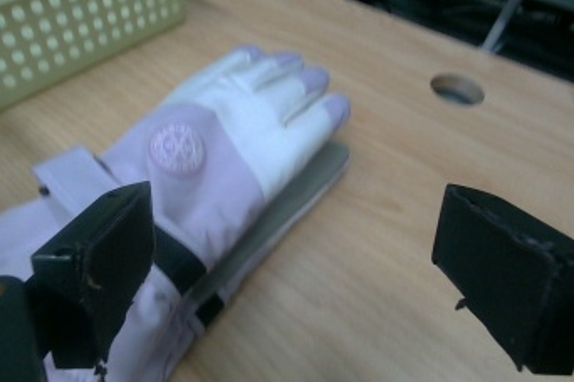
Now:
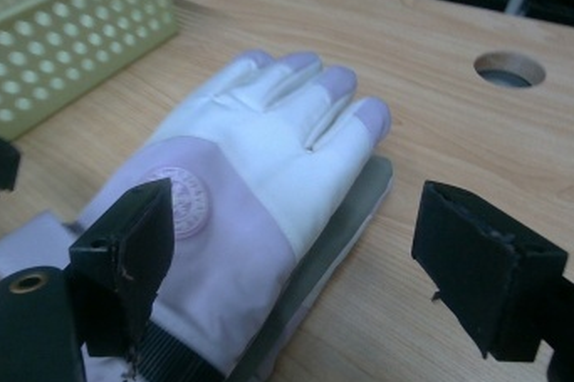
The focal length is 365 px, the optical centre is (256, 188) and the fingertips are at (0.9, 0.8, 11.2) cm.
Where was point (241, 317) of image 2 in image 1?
[221, 231]
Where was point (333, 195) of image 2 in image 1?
[297, 160]
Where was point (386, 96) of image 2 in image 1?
[353, 96]
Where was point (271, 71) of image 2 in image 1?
[261, 63]
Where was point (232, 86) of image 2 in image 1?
[230, 70]
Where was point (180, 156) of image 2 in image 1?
[186, 118]
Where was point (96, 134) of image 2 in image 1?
[105, 100]
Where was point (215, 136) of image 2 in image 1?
[213, 106]
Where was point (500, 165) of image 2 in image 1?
[435, 162]
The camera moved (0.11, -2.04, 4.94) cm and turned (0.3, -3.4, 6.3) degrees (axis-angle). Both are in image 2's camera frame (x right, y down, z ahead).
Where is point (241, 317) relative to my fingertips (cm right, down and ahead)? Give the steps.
Match in image 1: (221, 231)
Lens distortion: small
With the camera's turn undone = (221, 231) rotated by (-0.3, 3.4, -6.3) degrees = (248, 235)
Parallax in y = 235 - 317 = -82 px
Pixels from centre = 235 - 188 = 47 px
Depth = (focal length · move down - pixels from centre · move ahead) / parallax = (365 · (-2.04) - 47 · 4.94) / (-82) = (-744.6 - 232.18) / (-82) = -976.78 / (-82) = 11.9 cm
Right of the camera = (x - centre x) · depth / focal length = (241 - 256) · 11.9 / 365 = -0.5 cm
Down from the camera = (y - centre y) · depth / focal length = (317 - 188) · 11.9 / 365 = 4.2 cm
Offset = (right, down, depth) - fingertips = (-0.5, 4.2, 11.9) - (0.9, 0.8, 11.2) = (-1.4, 3.4, 0.7) cm
Between the fingers? no
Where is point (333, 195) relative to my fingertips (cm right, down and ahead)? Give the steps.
Match in image 1: (297, 160)
Lens distortion: small
With the camera's turn undone = (297, 160) rotated by (-0.3, 3.4, -6.3) degrees = (316, 156)
Parallax in y = 156 - 195 = -39 px
Pixels from centre = 156 - 188 = -32 px
Depth = (focal length · move down - pixels from centre · move ahead) / parallax = (365 · (-2.04) - (-32) · 4.94) / (-39) = (-744.6 - (-158.08)) / (-39) = -586.52 / (-39) = 15.0 cm
Right of the camera = (x - centre x) · depth / focal length = (333 - 256) · 15.0 / 365 = 3.2 cm
Down from the camera = (y - centre y) · depth / focal length = (195 - 188) · 15.0 / 365 = 0.3 cm
Offset = (right, down, depth) - fingertips = (3.2, 0.3, 15.0) - (0.9, 0.8, 11.2) = (2.3, -0.5, 3.8) cm
Between the fingers? no
